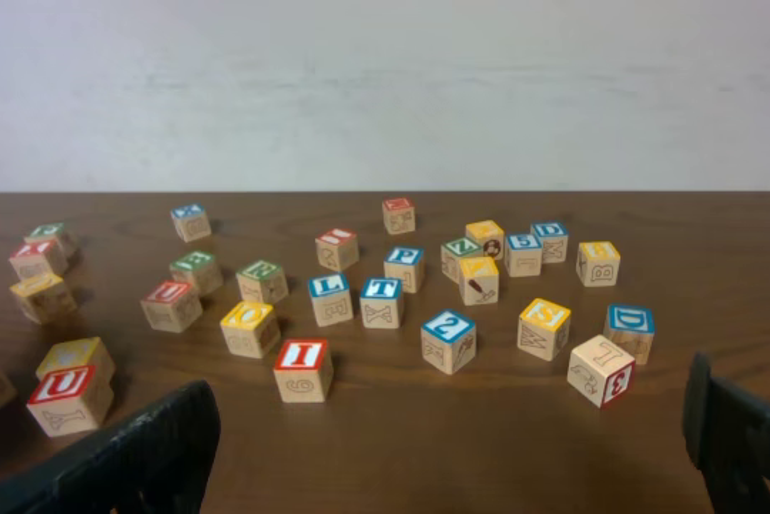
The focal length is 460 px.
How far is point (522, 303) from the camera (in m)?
0.41
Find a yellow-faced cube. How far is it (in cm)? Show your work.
Location: (542, 336)
Edge pixels: (532, 355), (554, 303)
Size in pixels = √((554 − 532)² + (355 − 303)²) = 56 px
True size ≈ 4.2 cm
Depth = focal length × true size / size in pixels = 460 × 4.2 / 56 = 34.5 cm
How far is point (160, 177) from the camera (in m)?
0.64
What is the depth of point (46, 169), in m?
0.64
